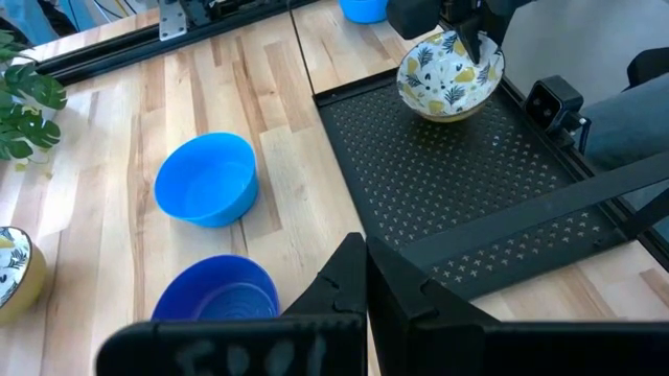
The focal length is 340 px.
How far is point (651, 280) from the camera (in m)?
0.294
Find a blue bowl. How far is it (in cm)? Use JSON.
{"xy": [205, 189], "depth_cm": 42.3}
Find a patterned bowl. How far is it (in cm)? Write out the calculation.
Pixel: (31, 272)
Edge pixels: (23, 232), (23, 311)
Size in pixels = 311 - 232 = 79 px
Real size: about 8.5 cm
Distance = focal length * real size / size in pixels = 340 * 8.5 / 79 = 36.6 cm
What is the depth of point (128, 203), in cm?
43.7
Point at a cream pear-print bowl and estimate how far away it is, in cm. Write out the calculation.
Pixel: (446, 85)
Edge pixels: (415, 47), (485, 98)
Size in pixels = sqrt((485 - 415)^2 + (98 - 47)^2) = 87 px
Real size: about 10.8 cm
Distance = focal length * real size / size in pixels = 340 * 10.8 / 87 = 42.2 cm
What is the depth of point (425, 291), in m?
0.069
